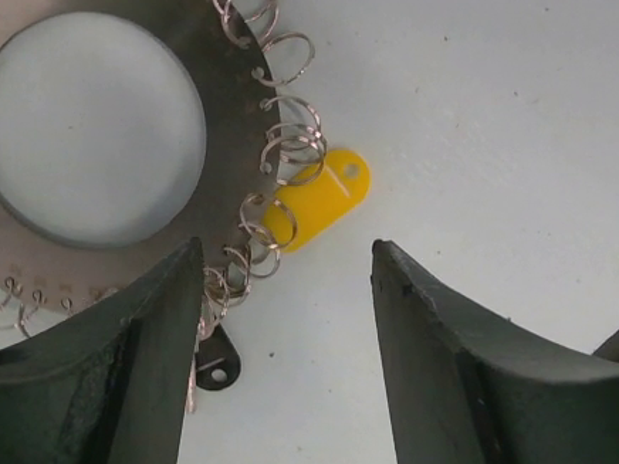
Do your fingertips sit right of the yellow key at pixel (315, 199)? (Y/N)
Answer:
N
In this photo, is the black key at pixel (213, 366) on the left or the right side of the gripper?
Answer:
left
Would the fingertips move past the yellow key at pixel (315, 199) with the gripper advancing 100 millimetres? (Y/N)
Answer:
Y
